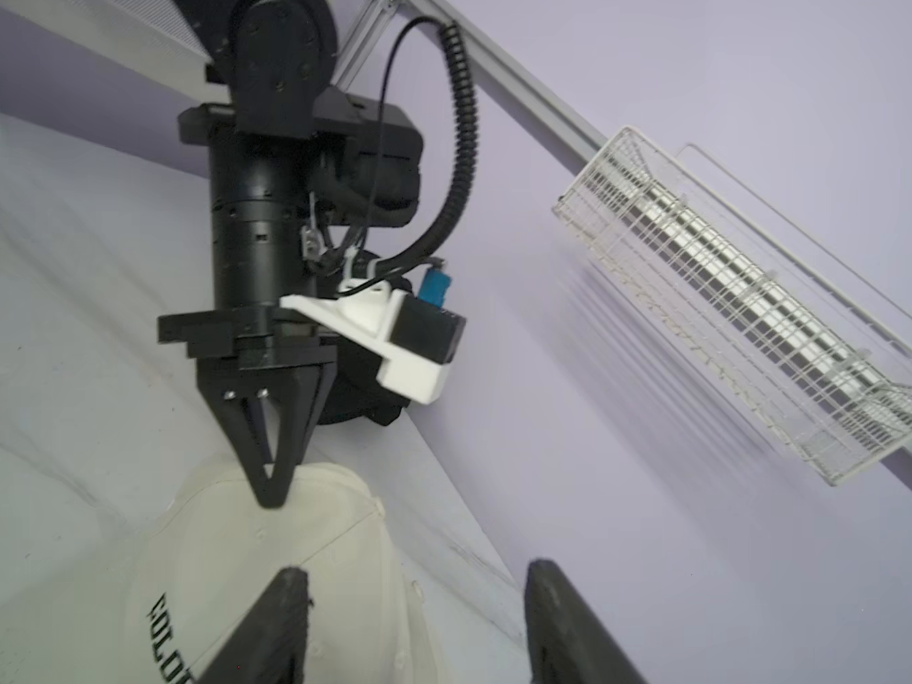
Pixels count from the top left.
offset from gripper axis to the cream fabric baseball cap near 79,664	left 18.3 cm, down 17.6 cm
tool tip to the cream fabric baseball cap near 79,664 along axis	8.2 cm
